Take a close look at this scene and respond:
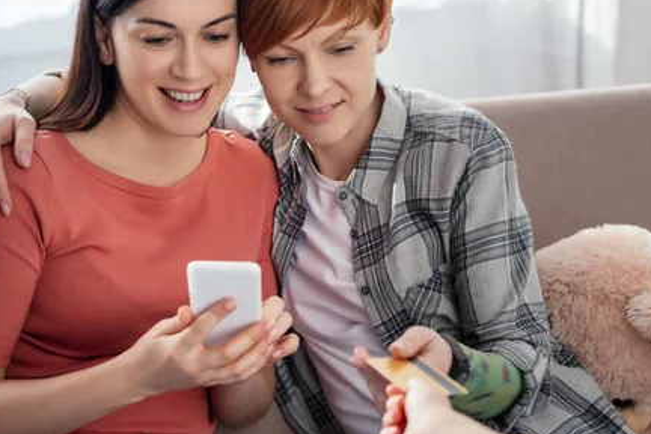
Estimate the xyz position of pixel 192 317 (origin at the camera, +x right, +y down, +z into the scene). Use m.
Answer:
(-0.15, 0.11, 1.38)

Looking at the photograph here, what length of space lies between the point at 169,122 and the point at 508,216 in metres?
0.46

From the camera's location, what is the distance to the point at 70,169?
1.51 metres

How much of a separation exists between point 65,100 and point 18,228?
212 mm

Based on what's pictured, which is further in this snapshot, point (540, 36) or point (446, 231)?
point (540, 36)

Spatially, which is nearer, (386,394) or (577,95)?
(386,394)

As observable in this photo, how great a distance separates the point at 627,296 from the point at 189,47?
2.36 feet

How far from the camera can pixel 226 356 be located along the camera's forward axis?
1394 mm

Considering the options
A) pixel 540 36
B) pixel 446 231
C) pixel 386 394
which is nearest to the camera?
pixel 386 394

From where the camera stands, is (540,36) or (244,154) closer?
(244,154)

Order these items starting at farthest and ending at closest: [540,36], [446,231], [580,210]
[540,36], [580,210], [446,231]

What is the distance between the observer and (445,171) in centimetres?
160

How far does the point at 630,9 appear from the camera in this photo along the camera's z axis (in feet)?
10.6

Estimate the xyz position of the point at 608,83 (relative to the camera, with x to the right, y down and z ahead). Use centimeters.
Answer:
(74, -35, 323)

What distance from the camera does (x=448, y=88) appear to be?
316 centimetres

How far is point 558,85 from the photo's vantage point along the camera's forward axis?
127 inches

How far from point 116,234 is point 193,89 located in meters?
0.20

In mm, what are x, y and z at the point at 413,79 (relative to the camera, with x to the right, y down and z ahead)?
(224, -351, 3127)

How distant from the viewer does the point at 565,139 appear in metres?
1.93

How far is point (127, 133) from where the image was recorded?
1.56 meters

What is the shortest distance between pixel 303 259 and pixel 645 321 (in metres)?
0.48

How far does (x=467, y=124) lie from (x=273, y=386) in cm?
44

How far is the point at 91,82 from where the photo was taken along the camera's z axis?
1.56m
